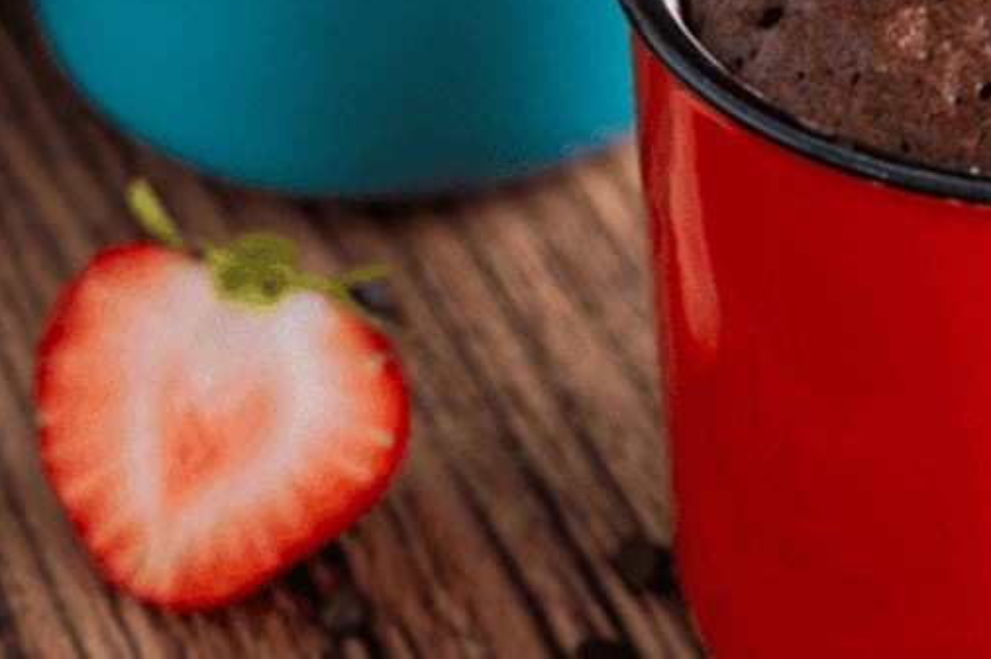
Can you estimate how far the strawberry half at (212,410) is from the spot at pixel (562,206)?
5.4 cm
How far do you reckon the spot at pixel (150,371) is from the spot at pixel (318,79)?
3.8 cm
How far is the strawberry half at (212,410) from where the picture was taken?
40.1 cm
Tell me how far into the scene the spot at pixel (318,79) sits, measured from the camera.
42.9 cm
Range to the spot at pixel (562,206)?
44.5 cm
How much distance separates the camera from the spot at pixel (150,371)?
40.3 cm
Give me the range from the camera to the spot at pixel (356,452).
40.1 cm
